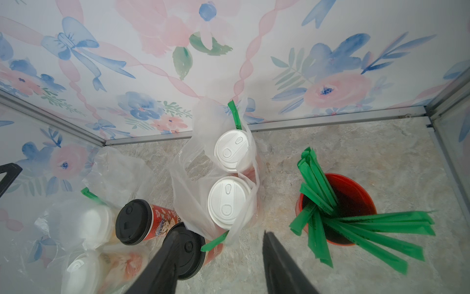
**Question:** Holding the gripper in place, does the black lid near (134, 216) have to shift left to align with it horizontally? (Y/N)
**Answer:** N.

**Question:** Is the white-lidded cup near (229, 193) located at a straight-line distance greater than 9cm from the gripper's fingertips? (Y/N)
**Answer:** Y.

